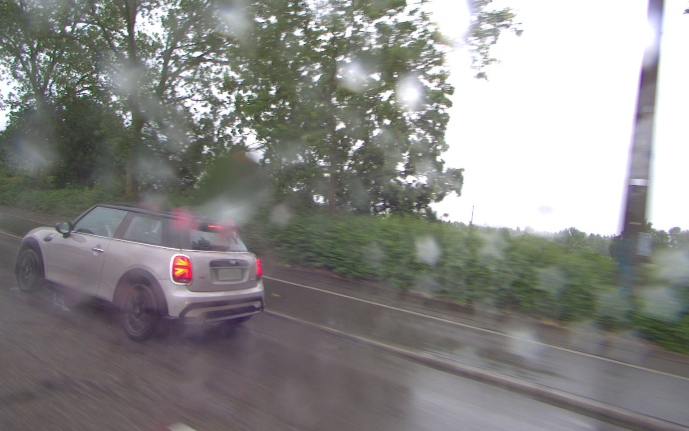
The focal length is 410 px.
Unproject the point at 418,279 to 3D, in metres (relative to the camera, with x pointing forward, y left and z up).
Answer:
(9.61, -1.74, -1.44)

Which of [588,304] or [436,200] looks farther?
[436,200]

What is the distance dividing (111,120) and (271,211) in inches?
452

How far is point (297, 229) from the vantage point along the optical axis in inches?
448

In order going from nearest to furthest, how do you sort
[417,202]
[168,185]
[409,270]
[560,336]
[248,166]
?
[560,336], [409,270], [168,185], [417,202], [248,166]

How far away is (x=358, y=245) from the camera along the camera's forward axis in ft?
35.0

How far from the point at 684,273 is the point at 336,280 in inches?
286

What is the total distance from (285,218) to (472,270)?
222 inches

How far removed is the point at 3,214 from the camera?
630 inches

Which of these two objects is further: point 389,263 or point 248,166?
point 248,166

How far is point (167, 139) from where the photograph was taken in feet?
49.8

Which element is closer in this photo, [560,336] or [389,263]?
[560,336]

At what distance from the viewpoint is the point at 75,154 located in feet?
67.8

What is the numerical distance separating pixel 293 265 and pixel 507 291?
5.54 metres

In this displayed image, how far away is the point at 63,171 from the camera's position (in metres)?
22.6

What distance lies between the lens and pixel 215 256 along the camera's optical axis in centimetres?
428

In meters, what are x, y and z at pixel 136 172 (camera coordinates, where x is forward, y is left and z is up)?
(16.13, 8.43, 1.66)

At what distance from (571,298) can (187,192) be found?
13130 millimetres

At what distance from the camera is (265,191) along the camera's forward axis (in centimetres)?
1399

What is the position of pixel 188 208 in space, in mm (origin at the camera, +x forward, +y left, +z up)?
(14108, 5507, 229)

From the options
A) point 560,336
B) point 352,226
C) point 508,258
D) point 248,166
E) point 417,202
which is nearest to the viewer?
point 560,336

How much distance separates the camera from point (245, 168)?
28.0m

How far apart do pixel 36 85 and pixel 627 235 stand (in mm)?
28948
